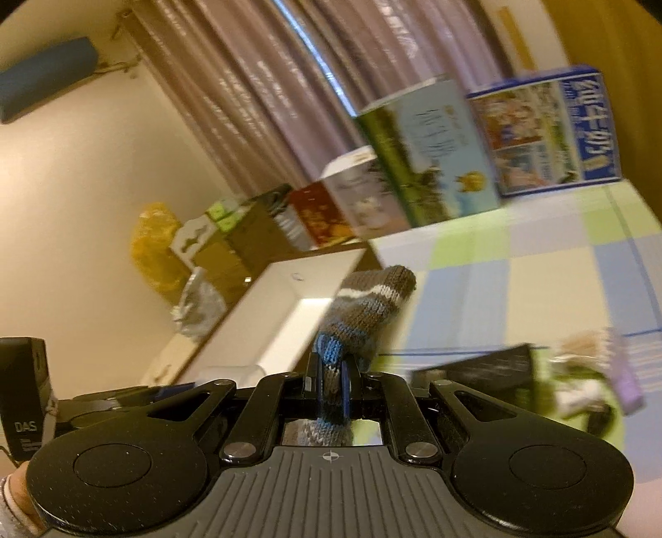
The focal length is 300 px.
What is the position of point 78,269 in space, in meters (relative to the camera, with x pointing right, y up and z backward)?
(-1.358, 0.091, -1.267)

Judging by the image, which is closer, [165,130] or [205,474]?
[205,474]

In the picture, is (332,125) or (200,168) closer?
(332,125)

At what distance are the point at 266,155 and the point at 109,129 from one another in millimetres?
1065

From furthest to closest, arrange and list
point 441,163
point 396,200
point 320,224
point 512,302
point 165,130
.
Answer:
1. point 165,130
2. point 320,224
3. point 396,200
4. point 441,163
5. point 512,302

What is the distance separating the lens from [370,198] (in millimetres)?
637

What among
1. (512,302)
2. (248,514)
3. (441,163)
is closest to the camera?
(248,514)

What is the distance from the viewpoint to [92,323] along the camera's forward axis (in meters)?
1.311

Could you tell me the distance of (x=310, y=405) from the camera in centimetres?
9.0

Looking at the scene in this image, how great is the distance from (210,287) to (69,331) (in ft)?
2.969

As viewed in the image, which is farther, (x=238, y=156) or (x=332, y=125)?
(x=238, y=156)

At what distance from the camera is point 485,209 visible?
21.74 inches

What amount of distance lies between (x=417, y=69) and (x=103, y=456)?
1.505 metres

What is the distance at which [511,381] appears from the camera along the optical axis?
22.7 centimetres

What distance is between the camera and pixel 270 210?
5.284ft

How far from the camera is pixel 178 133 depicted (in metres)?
1.749

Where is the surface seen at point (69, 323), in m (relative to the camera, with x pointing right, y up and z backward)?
(-1.386, -0.197, -1.208)

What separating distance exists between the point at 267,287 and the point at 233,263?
760 mm

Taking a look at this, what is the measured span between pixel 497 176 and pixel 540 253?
0.689 ft

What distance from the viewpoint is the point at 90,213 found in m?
1.319

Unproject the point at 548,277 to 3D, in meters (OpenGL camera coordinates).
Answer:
(0.311, 0.012, -0.363)

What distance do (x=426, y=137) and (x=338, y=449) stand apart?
1.834 feet

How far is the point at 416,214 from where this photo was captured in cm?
62.2
